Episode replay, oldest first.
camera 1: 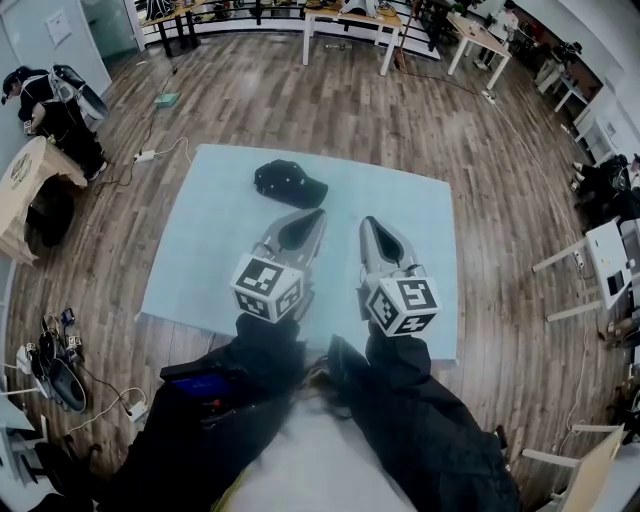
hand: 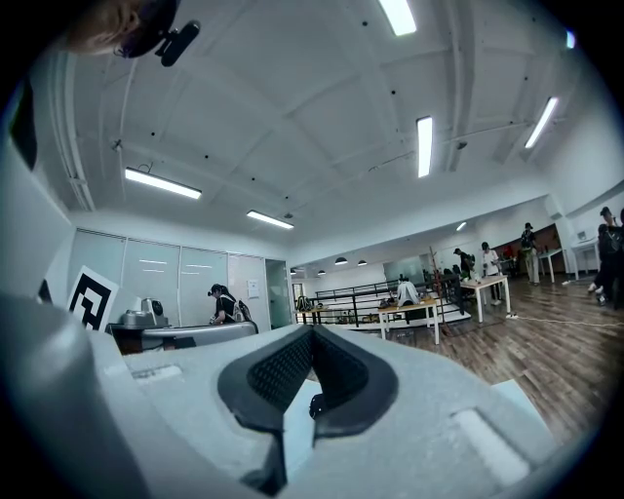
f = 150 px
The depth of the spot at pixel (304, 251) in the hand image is 4.72 m.
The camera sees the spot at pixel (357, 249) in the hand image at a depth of 3.93 m.
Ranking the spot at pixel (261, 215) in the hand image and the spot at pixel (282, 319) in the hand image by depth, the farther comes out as the spot at pixel (282, 319) in the hand image.
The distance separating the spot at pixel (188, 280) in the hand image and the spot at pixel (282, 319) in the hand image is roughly 2.90 m.
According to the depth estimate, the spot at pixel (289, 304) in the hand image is 4.39 m from the camera.
